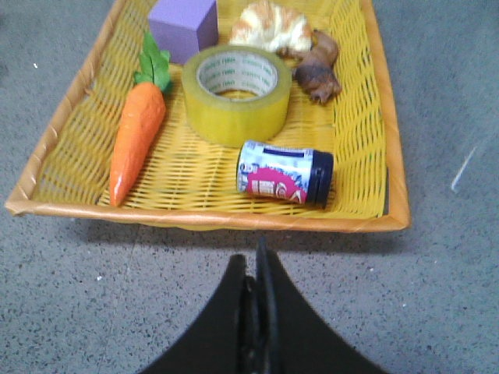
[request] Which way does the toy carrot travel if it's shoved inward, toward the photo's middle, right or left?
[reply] Right
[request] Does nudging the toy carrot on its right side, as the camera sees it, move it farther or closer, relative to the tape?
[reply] Farther
